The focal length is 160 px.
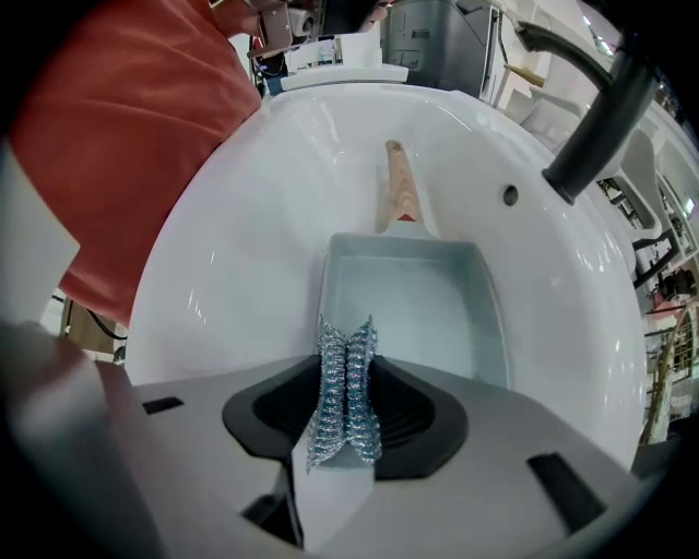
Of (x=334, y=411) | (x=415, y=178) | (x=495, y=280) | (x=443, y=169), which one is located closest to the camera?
(x=334, y=411)

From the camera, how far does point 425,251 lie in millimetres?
168

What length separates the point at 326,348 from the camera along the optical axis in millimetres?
93

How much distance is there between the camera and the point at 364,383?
8.3cm

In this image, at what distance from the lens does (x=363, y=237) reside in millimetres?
161

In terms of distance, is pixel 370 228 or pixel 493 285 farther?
pixel 370 228

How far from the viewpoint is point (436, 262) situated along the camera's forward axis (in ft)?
0.57

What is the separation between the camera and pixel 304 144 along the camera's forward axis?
196 mm

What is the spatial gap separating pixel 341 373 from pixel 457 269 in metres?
0.16

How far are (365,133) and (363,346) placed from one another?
32.0 centimetres

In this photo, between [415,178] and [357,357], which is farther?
[415,178]

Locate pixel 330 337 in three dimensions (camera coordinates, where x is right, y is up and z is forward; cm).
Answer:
(-1.2, -3.6, 9.6)

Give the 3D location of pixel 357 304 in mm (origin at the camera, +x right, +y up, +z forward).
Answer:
(8, -26, 163)

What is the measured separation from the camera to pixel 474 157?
140 mm

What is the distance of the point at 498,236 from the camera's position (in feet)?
0.41

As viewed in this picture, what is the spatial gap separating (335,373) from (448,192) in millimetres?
246

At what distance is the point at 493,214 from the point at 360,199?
0.536 ft
